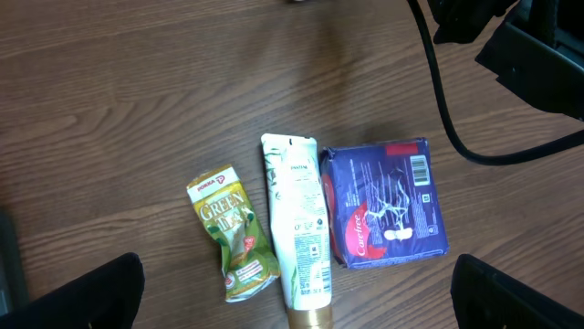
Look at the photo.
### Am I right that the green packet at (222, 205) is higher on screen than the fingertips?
Yes.

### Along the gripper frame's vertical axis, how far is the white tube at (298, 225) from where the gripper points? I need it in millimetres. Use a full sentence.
For the arm to point straight at the white tube at (298, 225), its up/down shift in the gripper's frame is 124 millimetres down.

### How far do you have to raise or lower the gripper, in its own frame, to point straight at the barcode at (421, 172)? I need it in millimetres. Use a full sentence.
In the gripper's frame, the vertical correction needed to align with the barcode at (421, 172) is 75 millimetres down.

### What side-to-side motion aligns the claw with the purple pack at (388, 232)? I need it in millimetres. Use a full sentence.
Lining my fingers up with the purple pack at (388, 232) takes a sideways move of 98 millimetres right.

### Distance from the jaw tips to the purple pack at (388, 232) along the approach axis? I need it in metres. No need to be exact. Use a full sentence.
In the gripper's forward direction, the gap from the tips to the purple pack at (388, 232) measures 0.17 metres.

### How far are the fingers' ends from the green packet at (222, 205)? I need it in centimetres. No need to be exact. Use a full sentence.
The distance separating the green packet at (222, 205) from the fingertips is 22 centimetres.

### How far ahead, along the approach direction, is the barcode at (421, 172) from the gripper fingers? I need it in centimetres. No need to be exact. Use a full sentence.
Ignoring sideways offset, the barcode at (421, 172) is ahead of the fingertips along the approach axis by 21 centimetres.

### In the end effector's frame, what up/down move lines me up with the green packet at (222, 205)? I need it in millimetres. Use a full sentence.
In the gripper frame, the vertical correction needed to align with the green packet at (222, 205) is 95 millimetres down.

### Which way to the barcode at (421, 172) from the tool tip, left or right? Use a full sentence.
Horizontally, the barcode at (421, 172) is offset from the gripper to the right.

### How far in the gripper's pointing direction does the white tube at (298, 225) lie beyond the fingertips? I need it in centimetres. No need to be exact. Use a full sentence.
Ignoring sideways offset, the white tube at (298, 225) is ahead of the fingertips along the approach axis by 19 centimetres.

